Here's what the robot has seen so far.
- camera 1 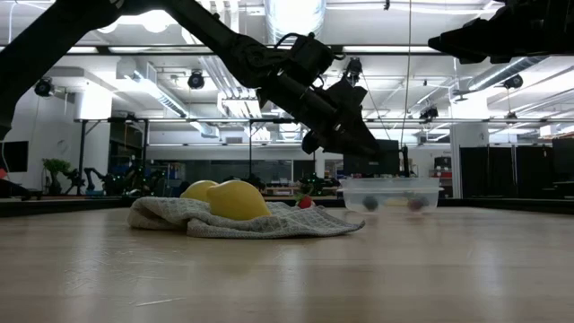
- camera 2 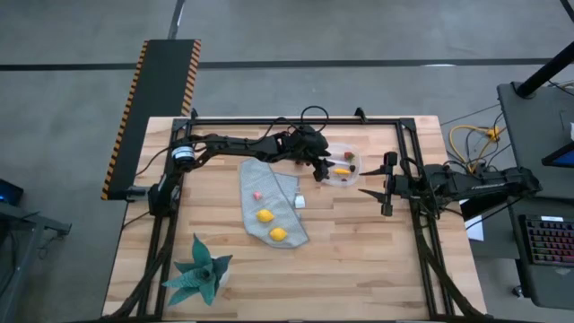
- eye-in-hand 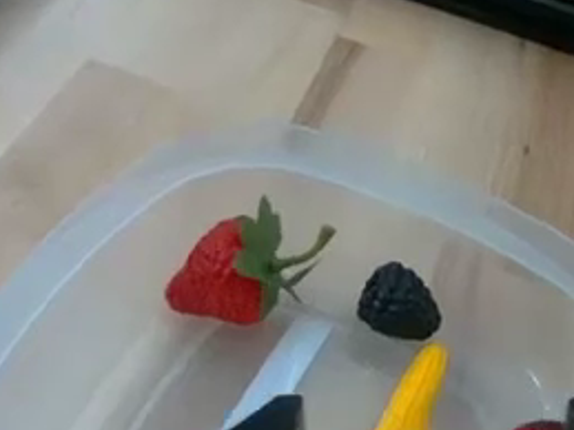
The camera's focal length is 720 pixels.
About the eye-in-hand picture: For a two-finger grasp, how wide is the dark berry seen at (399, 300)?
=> roughly 0.027m
